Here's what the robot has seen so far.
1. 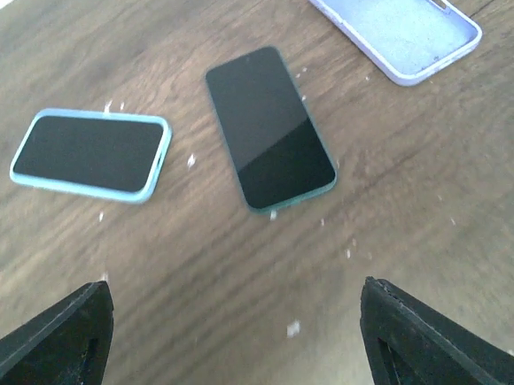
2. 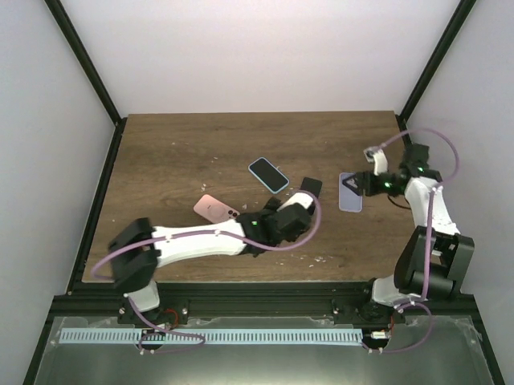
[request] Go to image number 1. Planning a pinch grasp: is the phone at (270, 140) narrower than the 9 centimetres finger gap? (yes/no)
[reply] Yes.
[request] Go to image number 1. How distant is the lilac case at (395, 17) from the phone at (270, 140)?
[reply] Roughly 15.6 centimetres.
